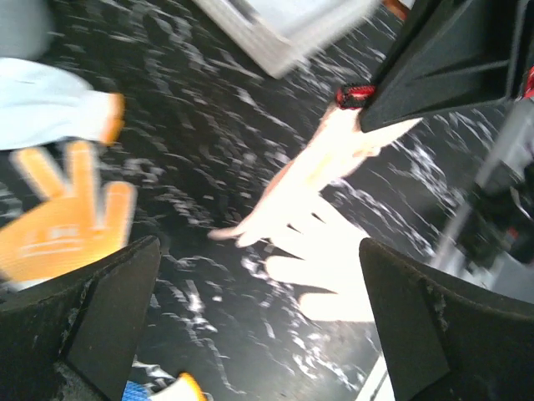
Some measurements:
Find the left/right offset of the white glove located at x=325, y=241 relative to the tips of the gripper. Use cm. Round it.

The arm's lateral step to align the jaws with the white glove located at x=325, y=241 is 9 centimetres right.

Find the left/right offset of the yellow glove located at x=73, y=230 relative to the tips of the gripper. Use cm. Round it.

The arm's lateral step to align the jaws with the yellow glove located at x=73, y=230 is 20 centimetres left.

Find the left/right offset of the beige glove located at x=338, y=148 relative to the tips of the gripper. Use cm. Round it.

The arm's lateral step to align the jaws with the beige glove located at x=338, y=148 is 5 centimetres right.

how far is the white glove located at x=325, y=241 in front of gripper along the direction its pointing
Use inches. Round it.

The approach depth from the fingertips to the white glove located at x=325, y=241 is about 6 inches.

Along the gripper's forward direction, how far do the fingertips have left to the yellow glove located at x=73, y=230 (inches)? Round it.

Measured along the approach axis, the fingertips are short of the yellow glove located at x=73, y=230 by 5 inches.

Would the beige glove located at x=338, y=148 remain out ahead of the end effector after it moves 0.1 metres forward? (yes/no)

no

